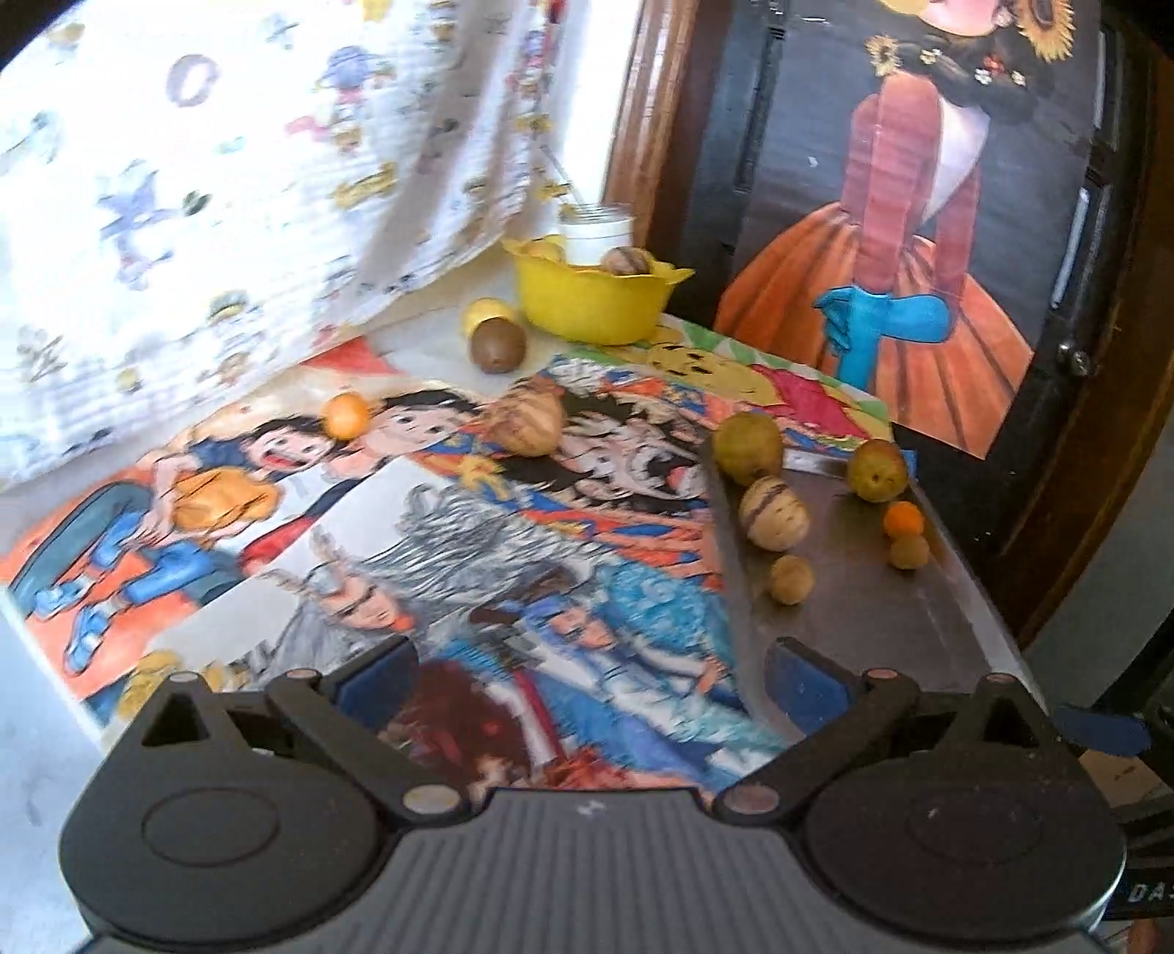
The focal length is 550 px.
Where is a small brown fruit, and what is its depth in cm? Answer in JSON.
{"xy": [792, 577], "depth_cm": 29.2}
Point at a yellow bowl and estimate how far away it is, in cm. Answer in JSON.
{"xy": [593, 306], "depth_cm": 54.9}
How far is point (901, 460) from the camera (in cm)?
38.9
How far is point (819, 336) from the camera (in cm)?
87.5
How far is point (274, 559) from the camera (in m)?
0.250
